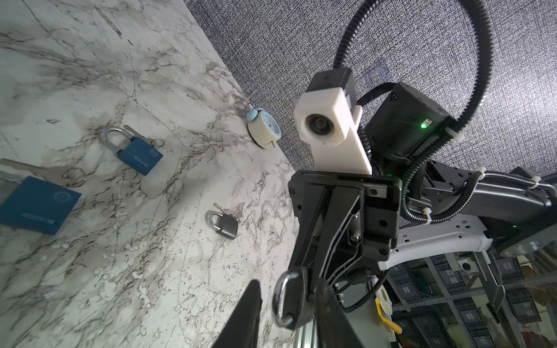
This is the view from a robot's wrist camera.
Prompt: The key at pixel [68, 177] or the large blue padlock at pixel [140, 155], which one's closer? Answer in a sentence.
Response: Between the large blue padlock at pixel [140, 155] and the key at pixel [68, 177], the lens is nearest to the key.

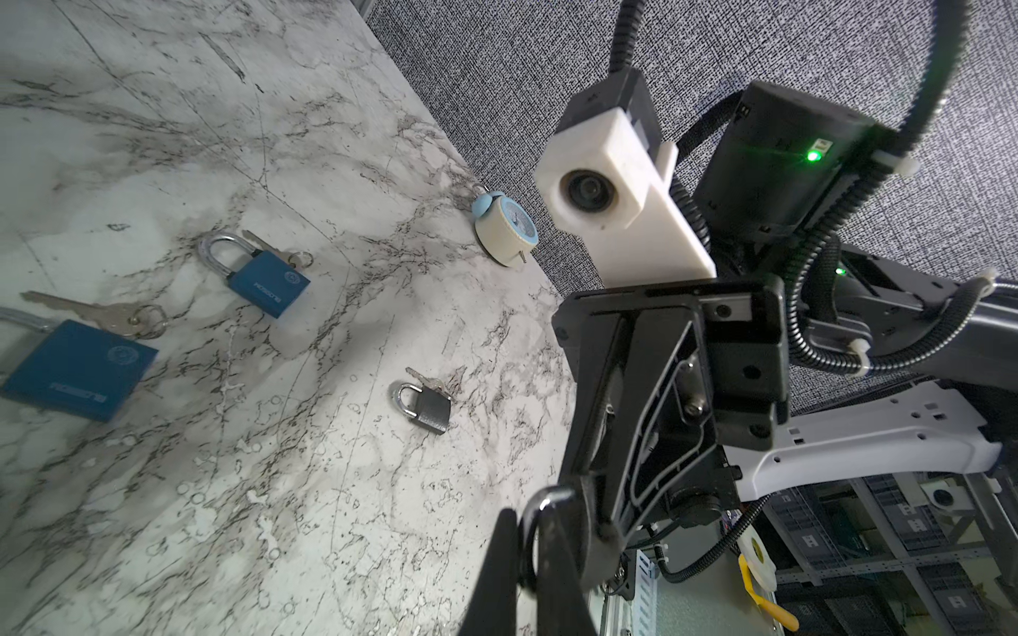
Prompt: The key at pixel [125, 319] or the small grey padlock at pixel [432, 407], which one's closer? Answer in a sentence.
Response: Between the small grey padlock at pixel [432, 407] and the key at pixel [125, 319], the lens is nearest to the key.

